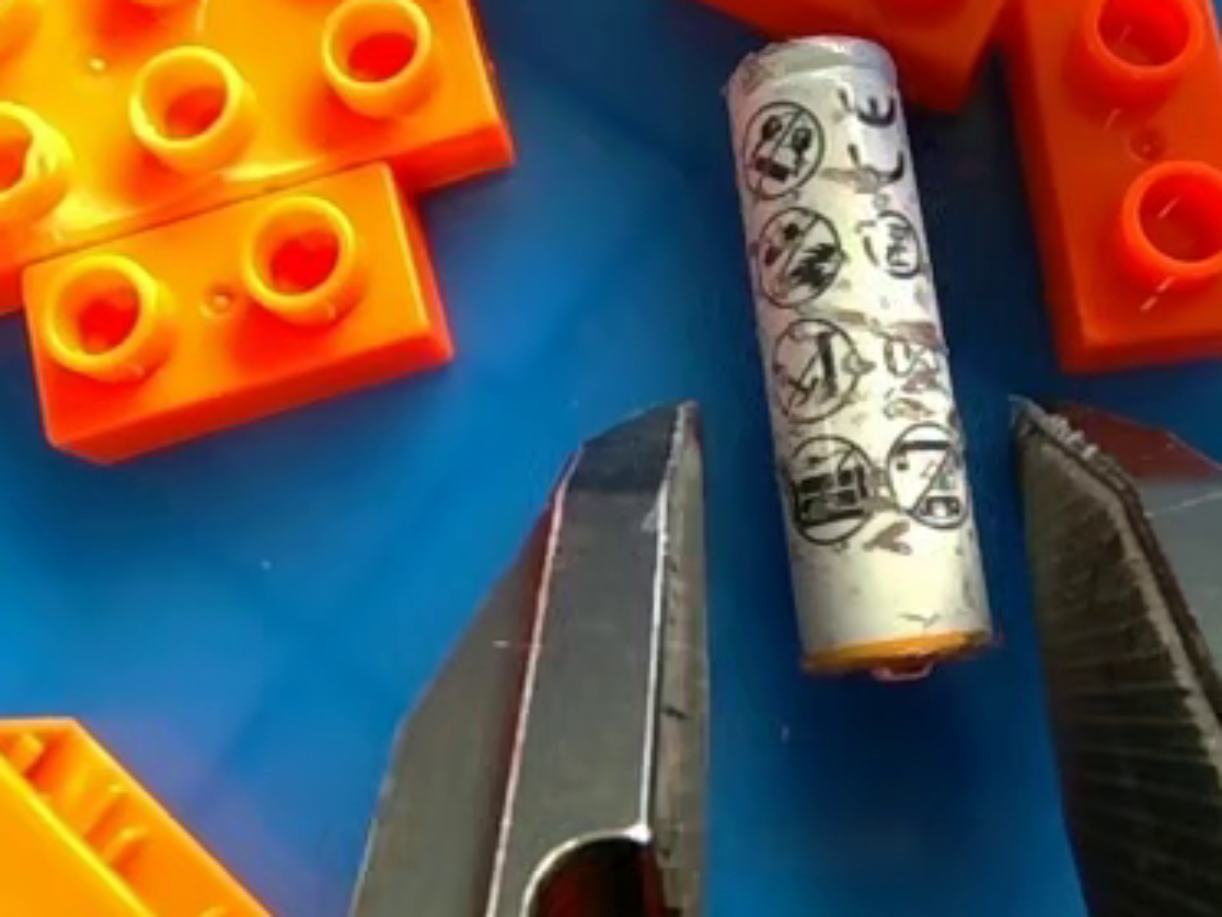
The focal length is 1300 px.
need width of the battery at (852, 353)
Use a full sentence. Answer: Edge to edge, the battery at (852, 353) spans 1.4 centimetres.
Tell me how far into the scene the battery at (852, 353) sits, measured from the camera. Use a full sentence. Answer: Along the camera's viewing axis, the battery at (852, 353) is 10.0 centimetres out.
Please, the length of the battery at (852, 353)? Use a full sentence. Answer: The true length of the battery at (852, 353), not its pixel size, is 5.0 centimetres.
